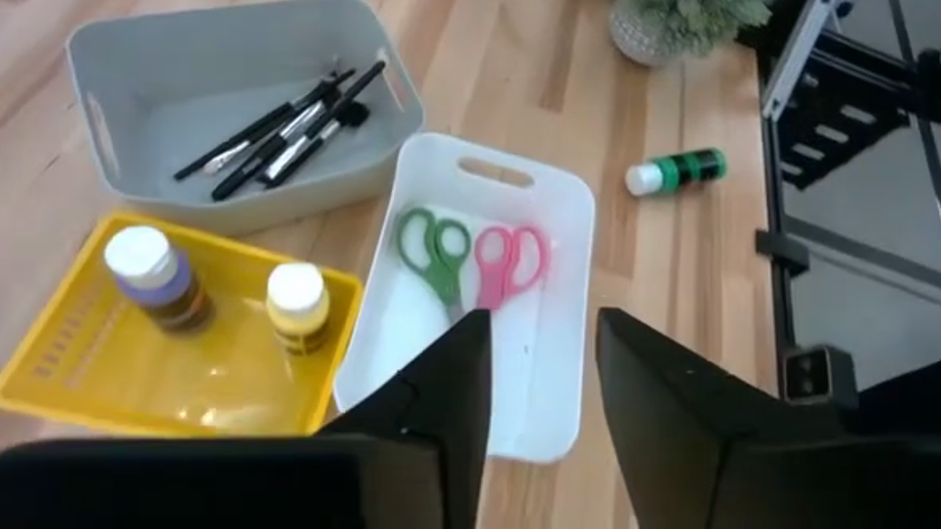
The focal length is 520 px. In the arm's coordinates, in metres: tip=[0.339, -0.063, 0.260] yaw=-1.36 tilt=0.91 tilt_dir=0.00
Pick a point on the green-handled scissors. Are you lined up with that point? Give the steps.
Green-handled scissors: at (441, 273)
Where the gripper would land if it went straight down: (413, 479)
Gap right in the picture ≈ 0.008 m
Gap up in the picture ≈ 0.142 m
Picture right, in the arm's axes = (cos(yaw), sin(yaw)) = (cos(-1.36), sin(-1.36)) = (0.209, -0.978)
Picture up, in the arm's axes = (-sin(yaw), cos(yaw)) = (0.978, 0.209)
Move = gap right × picture right + gap up × picture up = 0.008 × (0.209, -0.978) + 0.142 × (0.978, 0.209) = (0.141, 0.022) m
Target = tip + move = (0.339, -0.063) + (0.141, 0.022) = (0.480, -0.041) m
Distance to move = √(0.141² + 0.022²) = 0.143 m
Lined up (within 0.02 m)? 0.143 ≥ 0.02, so no
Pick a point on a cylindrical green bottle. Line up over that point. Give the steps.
Cylindrical green bottle: at (656, 176)
Where the gripper would land if it went straight down: (413, 479)
Gap right in the picture ≈ 0.192 m
Gap up in the picture ≈ 0.251 m
Picture right, in the arm's axes = (cos(yaw), sin(yaw)) = (cos(-1.36), sin(-1.36)) = (0.209, -0.978)
Picture up, in the arm's axes = (-sin(yaw), cos(yaw)) = (0.978, 0.209)
Move = gap right × picture right + gap up × picture up = 0.192 × (0.209, -0.978) + 0.251 × (0.978, 0.209) = (0.286, -0.135) m
Target = tip + move = (0.339, -0.063) + (0.286, -0.135) = (0.625, -0.198) m
Distance to move = √(0.286² + (-0.135)²) = 0.316 m
Lined up already (within 0.02 m)? 0.316 ≥ 0.02, so no
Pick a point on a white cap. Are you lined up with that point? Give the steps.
White cap: at (139, 255)
Where the gripper would land if it went straight down: (413, 479)
Gap right in the picture ≈ -0.152 m
Gap up in the picture ≈ 0.084 m
Picture right, in the arm's axes = (cos(yaw), sin(yaw)) = (cos(-1.36), sin(-1.36)) = (0.209, -0.978)
Picture up, in the arm's axes = (-sin(yaw), cos(yaw)) = (0.978, 0.209)
Move = gap right × picture right + gap up × picture up = -0.152 × (0.209, -0.978) + 0.084 × (0.978, 0.209) = (0.050, 0.166) m
Target = tip + move = (0.339, -0.063) + (0.050, 0.166) = (0.389, 0.103) m
Distance to move = √(0.050² + 0.166²) = 0.173 m
Lined up (within 0.02 m)? 0.173 ≥ 0.02, so no
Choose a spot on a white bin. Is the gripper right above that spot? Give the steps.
White bin: at (541, 320)
Where the gripper would land if it went straight down: (413, 479)
Gap right in the picture ≈ 0.087 m
Gap up in the picture ≈ 0.114 m
Picture right, in the arm's axes = (cos(yaw), sin(yaw)) = (cos(-1.36), sin(-1.36)) = (0.209, -0.978)
Picture up, in the arm's axes = (-sin(yaw), cos(yaw)) = (0.978, 0.209)
Move = gap right × picture right + gap up × picture up = 0.087 × (0.209, -0.978) + 0.114 × (0.978, 0.209) = (0.130, -0.061) m
Target = tip + move = (0.339, -0.063) + (0.130, -0.061) = (0.469, -0.124) m
Distance to move = √(0.130² + (-0.061)²) = 0.144 m
Lined up (within 0.02 m)? 0.144 ≥ 0.02, so no
